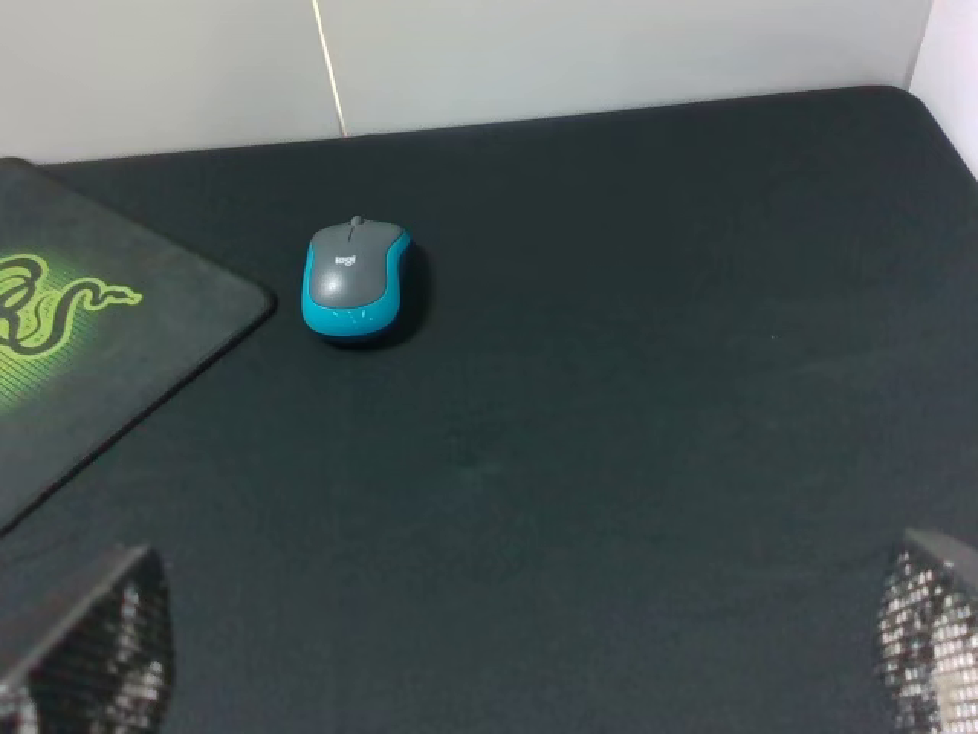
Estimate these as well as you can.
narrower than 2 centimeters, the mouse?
No.
